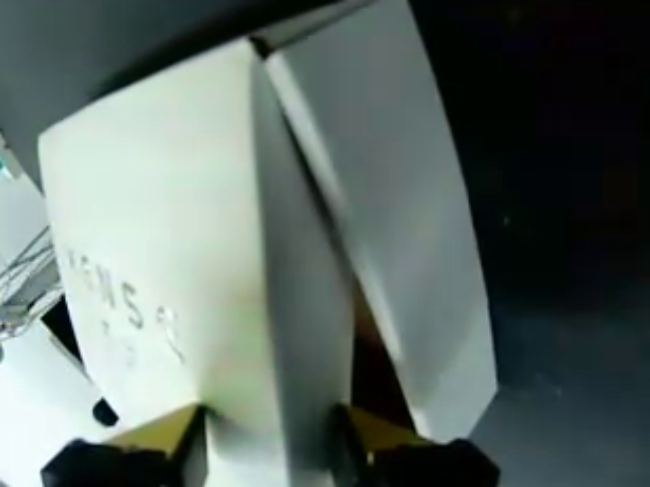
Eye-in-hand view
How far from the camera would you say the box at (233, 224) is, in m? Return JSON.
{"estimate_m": 0.083}
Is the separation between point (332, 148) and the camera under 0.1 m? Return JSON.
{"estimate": true}
